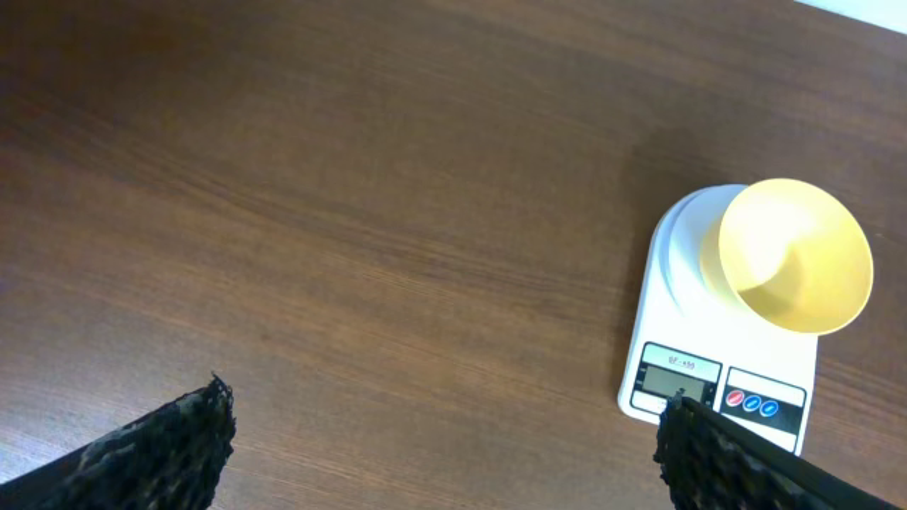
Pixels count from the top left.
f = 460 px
Robot, how far forward along the tool axis is the pale yellow bowl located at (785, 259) from your fingertips? In cm, please.
27.2 cm.
whats the distance gripper tips -> the scale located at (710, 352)
In cm, please.
35.8 cm.
How far is the pale yellow bowl laterally from where the fingertips are? In cm, please.
Right by 27.8 cm.
